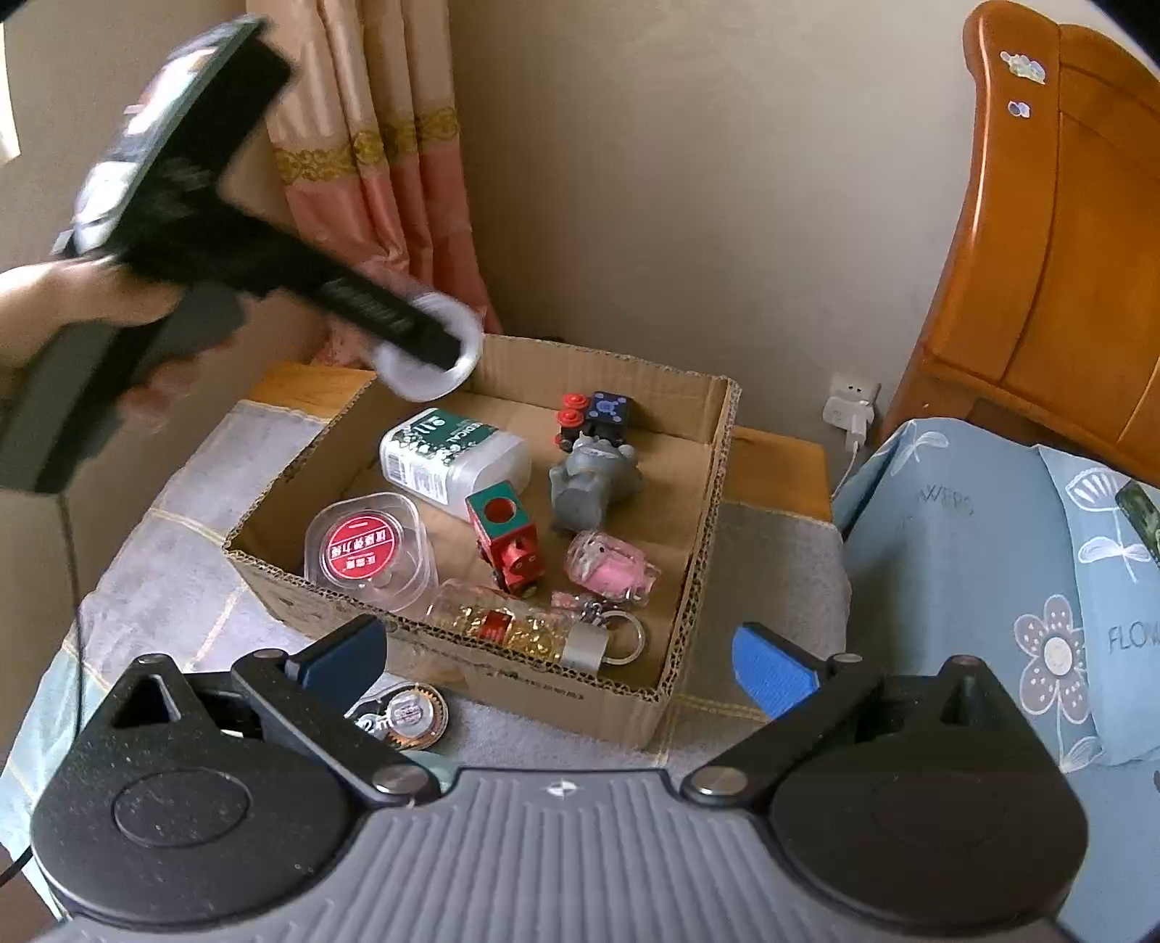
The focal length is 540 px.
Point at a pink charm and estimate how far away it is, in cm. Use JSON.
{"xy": [613, 563], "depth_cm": 29.2}
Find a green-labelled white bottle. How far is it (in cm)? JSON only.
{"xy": [450, 454], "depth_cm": 32.5}
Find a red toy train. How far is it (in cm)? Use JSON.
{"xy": [508, 541], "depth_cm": 28.8}
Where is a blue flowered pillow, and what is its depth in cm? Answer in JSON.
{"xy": [1016, 566], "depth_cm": 43.7}
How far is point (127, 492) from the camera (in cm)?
52.4
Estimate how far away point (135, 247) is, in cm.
10.4
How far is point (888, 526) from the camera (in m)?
0.590
